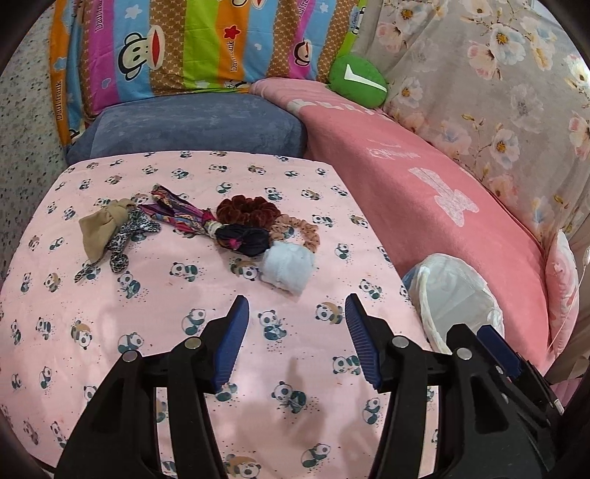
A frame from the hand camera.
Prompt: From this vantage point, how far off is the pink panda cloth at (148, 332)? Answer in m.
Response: about 0.189 m

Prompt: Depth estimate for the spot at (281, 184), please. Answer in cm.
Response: about 41.5 cm

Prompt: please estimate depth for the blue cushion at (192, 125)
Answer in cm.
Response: about 54.1 cm

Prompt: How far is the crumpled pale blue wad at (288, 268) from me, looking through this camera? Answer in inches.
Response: about 9.8 in

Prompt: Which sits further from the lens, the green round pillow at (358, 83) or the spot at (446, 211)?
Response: the green round pillow at (358, 83)

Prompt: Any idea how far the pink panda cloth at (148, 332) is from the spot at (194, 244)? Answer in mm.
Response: about 131 mm

